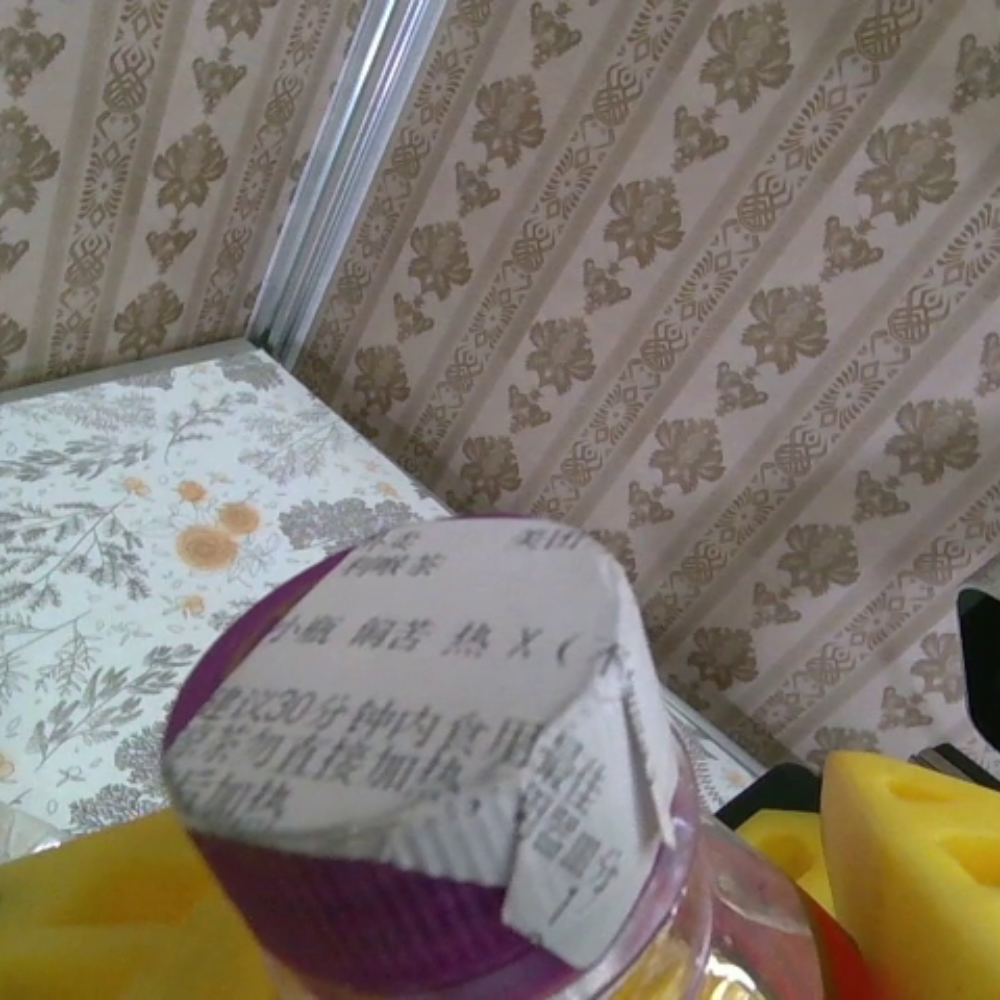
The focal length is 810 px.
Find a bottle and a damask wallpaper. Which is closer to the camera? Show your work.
Bottle: at (428, 776), depth ~ 4.1 cm
Damask wallpaper: at (794, 296), depth ~ 61.7 cm
Compare the depths: 4.1 < 61.7
Closer to the camera: bottle
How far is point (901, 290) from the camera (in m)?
0.59
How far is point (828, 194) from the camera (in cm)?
58.5
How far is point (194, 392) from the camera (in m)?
0.67
